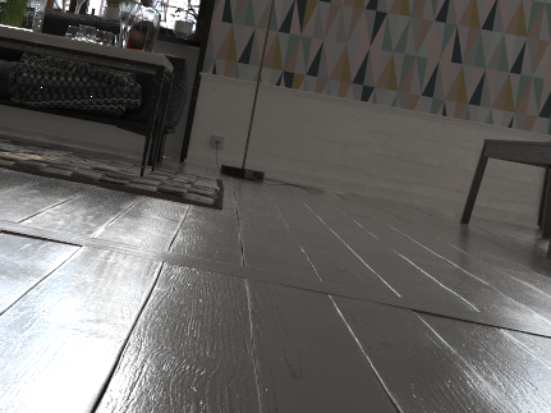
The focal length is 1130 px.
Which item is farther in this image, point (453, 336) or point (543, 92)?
point (543, 92)

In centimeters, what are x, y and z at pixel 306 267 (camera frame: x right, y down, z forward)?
(7, 13, 255)

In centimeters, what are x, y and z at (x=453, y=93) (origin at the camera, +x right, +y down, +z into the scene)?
(114, -73, 744)

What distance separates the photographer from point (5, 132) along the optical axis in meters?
6.71

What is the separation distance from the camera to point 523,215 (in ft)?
24.6

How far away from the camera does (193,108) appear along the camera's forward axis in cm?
736

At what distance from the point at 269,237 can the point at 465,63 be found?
4.61m

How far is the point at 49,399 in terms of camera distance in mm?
1050

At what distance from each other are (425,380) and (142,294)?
0.46 meters

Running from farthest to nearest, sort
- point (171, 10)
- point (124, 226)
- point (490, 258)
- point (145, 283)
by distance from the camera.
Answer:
point (171, 10)
point (490, 258)
point (124, 226)
point (145, 283)

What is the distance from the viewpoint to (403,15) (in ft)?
24.3

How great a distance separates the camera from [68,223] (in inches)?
99.2

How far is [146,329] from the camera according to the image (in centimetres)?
149

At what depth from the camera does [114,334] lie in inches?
55.2

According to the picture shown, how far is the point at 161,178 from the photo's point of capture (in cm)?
450

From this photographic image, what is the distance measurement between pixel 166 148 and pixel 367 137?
52.9 inches

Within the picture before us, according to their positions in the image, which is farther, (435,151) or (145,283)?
(435,151)

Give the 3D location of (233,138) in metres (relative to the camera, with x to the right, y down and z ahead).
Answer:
(-0.27, -0.44, 7.40)

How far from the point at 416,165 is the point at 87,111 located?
257cm

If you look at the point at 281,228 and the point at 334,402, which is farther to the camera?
the point at 281,228

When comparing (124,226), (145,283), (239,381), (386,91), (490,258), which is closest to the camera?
(239,381)

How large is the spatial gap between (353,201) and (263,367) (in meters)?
4.92

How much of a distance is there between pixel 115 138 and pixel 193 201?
3949 mm
